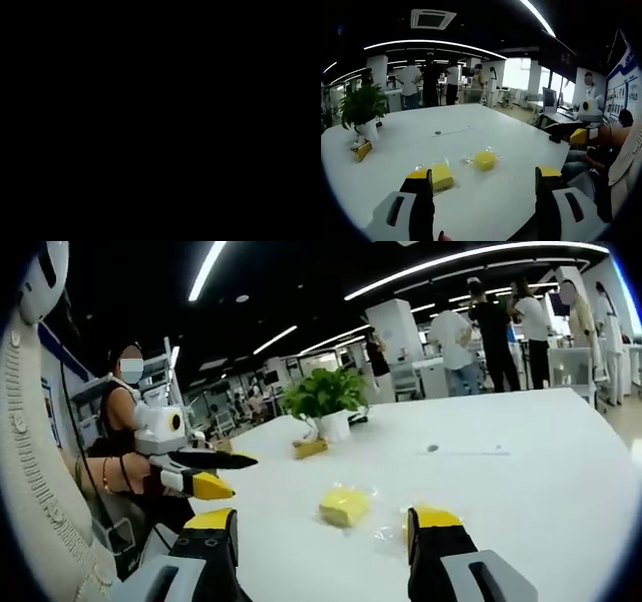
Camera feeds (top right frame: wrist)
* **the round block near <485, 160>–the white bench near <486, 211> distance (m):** 0.20
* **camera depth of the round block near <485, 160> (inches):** 15
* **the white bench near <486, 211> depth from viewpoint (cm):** 22
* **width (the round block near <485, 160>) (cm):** 9
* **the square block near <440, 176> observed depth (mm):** 273
